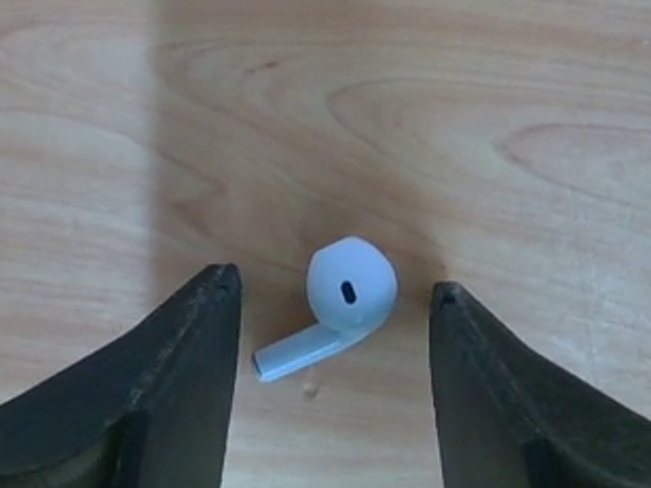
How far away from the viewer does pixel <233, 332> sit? 5.4 inches.
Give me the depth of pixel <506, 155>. 5.7 inches.
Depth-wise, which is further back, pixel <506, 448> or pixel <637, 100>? Pixel <637, 100>.
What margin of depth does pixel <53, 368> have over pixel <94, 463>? 3.8 inches.
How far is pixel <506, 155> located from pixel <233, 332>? 2.2 inches.
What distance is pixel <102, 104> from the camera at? 5.7 inches.
